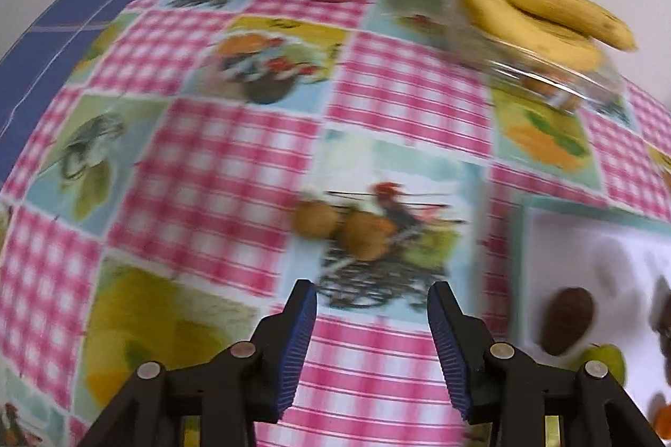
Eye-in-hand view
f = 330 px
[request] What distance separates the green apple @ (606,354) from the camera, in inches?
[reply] 6 inches
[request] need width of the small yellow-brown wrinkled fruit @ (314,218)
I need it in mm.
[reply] 25 millimeters
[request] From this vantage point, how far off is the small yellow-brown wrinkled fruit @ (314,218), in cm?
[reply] 18 centimeters
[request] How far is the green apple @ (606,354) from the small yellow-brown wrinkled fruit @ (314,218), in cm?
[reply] 20 centimeters
